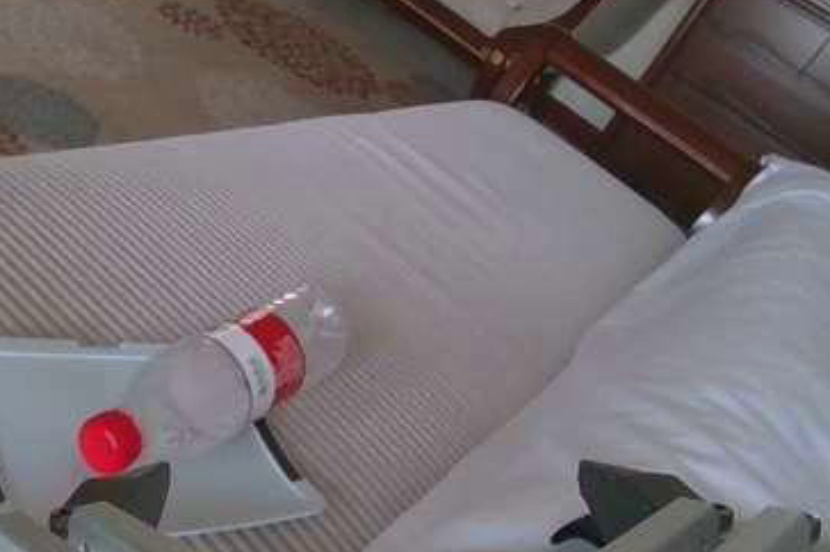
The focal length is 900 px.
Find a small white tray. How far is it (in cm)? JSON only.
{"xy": [21, 393], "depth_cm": 49.9}
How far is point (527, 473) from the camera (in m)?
0.475
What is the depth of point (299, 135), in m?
1.035
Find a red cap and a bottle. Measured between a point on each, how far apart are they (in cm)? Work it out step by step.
Red cap: pixel (108, 439), depth ≈ 46.0 cm
Bottle: pixel (210, 386), depth ≈ 50.5 cm
Offset in the image plane ≈ 5.1 cm
Depth offset = 50.5 − 46.0 = 4.5 cm
Distance = √(offset in the image plane² + depth offset²) = √(5.1² + 4.5²) = 6.8 cm
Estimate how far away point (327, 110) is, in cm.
245.2
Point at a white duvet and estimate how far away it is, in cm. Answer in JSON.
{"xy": [812, 363], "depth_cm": 66.5}
